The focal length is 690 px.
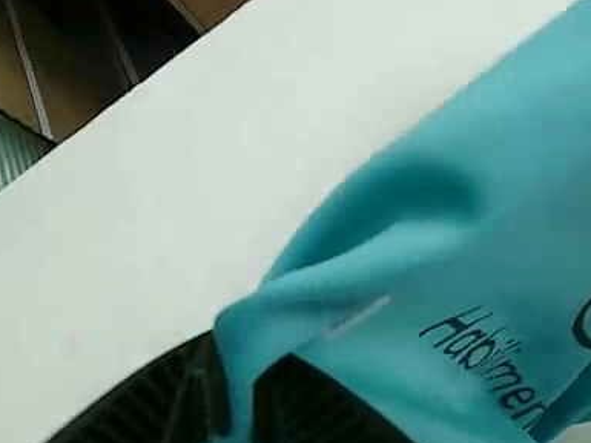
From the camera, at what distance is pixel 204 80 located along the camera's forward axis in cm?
51.4

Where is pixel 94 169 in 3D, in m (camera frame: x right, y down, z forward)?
(-0.155, -0.040, 0.533)

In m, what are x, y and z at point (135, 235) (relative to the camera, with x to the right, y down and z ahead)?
(-0.114, 0.010, 0.490)

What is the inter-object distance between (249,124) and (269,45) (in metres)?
0.063

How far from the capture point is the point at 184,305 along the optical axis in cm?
44.9

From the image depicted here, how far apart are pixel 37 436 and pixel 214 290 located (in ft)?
0.530

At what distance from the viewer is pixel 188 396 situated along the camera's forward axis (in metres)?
0.112

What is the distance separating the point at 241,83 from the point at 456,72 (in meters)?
0.153

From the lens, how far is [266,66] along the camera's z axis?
0.492 metres

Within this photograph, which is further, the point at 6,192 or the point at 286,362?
the point at 6,192

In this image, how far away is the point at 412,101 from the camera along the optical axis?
0.430m

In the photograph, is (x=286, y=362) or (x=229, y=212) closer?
(x=286, y=362)

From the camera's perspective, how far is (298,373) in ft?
0.401

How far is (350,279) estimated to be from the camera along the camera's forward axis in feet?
0.410

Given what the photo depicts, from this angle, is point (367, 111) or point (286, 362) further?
point (367, 111)

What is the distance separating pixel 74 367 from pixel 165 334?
0.077 metres

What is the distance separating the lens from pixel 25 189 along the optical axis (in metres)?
0.562

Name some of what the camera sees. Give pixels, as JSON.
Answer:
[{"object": "teal shirt", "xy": [518, 256]}]
